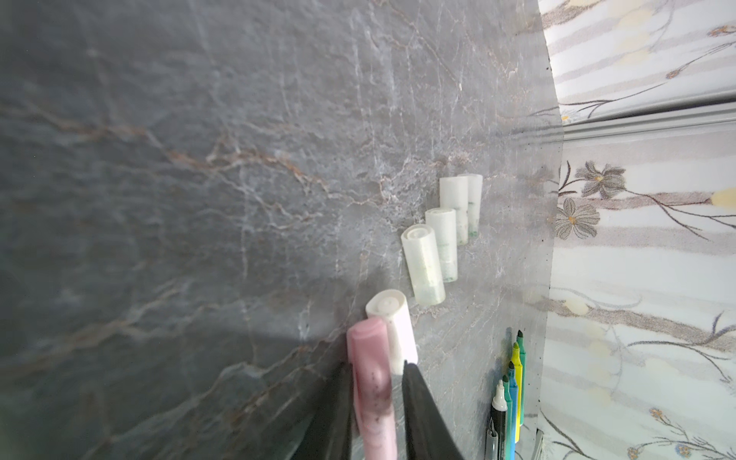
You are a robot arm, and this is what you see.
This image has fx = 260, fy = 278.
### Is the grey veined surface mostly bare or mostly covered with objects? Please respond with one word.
Bare

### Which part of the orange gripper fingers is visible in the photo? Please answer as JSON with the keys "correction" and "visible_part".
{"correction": "The gripper fingers are black, not orange.", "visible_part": "the tips"}

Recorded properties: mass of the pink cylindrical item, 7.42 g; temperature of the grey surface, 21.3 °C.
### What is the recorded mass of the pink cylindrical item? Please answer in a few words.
7.42 g

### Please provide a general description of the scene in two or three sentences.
A gripper is positioned at a pink cylindrical item on a grey, marble-patterned surface, with several small white cylindrical items nearby. A group of marker pens lies further along, and the wall behind is decorated with a floral and branch pattern. The view is tilted, so the wall appears on the right side of the photo.

